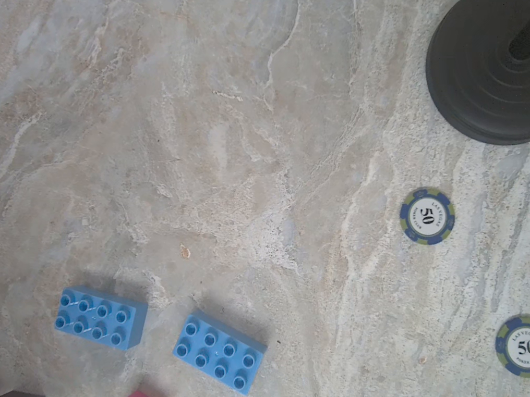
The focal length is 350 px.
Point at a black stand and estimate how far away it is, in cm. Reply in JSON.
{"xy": [508, 71], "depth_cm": 25.1}
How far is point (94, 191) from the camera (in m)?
0.305
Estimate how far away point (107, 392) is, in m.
0.291
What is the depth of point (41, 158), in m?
0.313
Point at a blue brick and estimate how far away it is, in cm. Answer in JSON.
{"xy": [213, 346], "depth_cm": 26.3}
